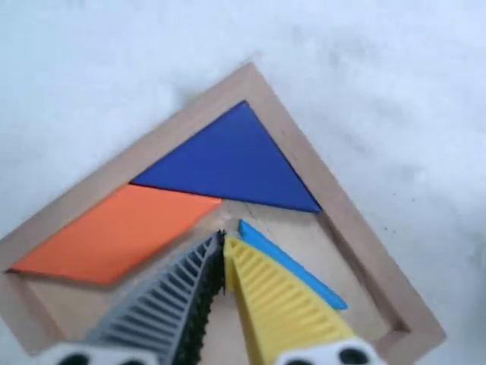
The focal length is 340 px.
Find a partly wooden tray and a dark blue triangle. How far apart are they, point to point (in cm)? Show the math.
Partly wooden tray: at (46, 311), depth ≈ 12.7 cm
Dark blue triangle: at (233, 161), depth ≈ 12.3 cm
Offset across the image ≈ 8.9 cm
Depth offset = 12.7 - 12.3 = 0.4 cm
Total distance = √(offset across the image² + depth offset²) = √(8.9² + 0.4²) = 8.9 cm
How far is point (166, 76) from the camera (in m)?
0.132
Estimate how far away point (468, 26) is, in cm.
13.4
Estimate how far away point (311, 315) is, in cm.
8.7
